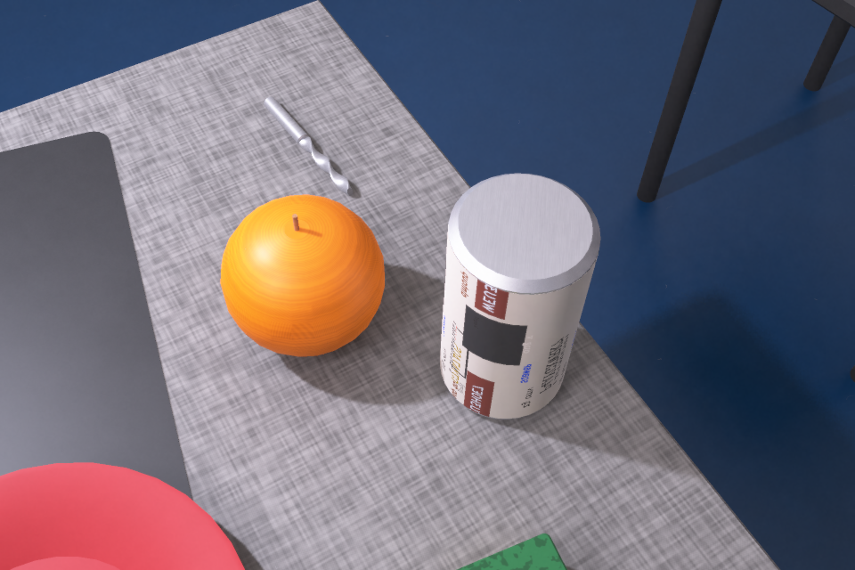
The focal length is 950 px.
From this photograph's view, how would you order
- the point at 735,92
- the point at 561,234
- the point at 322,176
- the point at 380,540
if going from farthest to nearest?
the point at 735,92, the point at 322,176, the point at 380,540, the point at 561,234

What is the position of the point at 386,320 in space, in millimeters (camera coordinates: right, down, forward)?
(-22, 19, 523)

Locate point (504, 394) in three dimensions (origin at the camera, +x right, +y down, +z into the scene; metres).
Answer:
(0.038, 0.054, 0.464)

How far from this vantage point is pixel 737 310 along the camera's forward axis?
126.6 centimetres

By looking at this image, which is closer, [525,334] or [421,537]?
[525,334]

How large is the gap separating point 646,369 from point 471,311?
2.758 feet

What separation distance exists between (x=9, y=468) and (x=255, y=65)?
1.005 feet

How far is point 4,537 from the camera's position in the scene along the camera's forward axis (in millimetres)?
438

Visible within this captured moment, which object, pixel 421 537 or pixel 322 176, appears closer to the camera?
pixel 421 537

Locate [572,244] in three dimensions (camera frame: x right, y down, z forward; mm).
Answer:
(61, -17, 402)

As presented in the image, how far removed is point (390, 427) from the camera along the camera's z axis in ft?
1.59

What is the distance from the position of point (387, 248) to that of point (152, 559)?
0.704ft

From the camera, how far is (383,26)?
157.9 cm

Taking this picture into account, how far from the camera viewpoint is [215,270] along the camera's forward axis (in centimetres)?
54.0

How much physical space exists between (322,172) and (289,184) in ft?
0.07

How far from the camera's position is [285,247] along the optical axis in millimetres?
455

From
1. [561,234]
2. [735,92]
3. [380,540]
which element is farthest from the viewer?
[735,92]

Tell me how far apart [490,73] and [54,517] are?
1198 millimetres

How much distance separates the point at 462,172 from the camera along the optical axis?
4.584 ft

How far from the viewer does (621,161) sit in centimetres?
141.6

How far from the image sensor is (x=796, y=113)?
58.33 inches

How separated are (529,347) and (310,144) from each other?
0.750 ft
